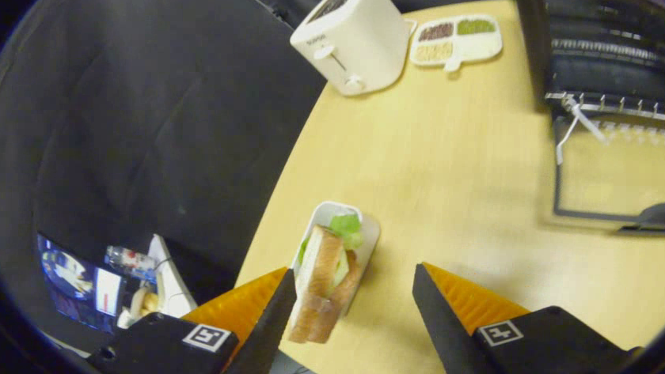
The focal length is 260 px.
Camera distance of the white toaster? If it isn't there, say N/A.
=> 27.6 cm.
how far away is the spot at (x=279, y=20) from the camera in this shot
=> 62.7 cm.
Find the table and give the pixel. If it isn't there, say N/A.
=> (x=443, y=150)
distance the small white tray seen at (x=370, y=229) and the spot at (x=466, y=190)
If it isn't there, say N/A.
=> 11.8 cm.
Could you estimate how far the divided snack dish is from the camera? If it isn't there, say N/A.
=> 33.1 cm.
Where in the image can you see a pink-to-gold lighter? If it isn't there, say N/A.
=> N/A
Are the camera and the spot at (x=500, y=258) separated by more than 30 cm?
=> No.
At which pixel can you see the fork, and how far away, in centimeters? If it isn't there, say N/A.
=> N/A
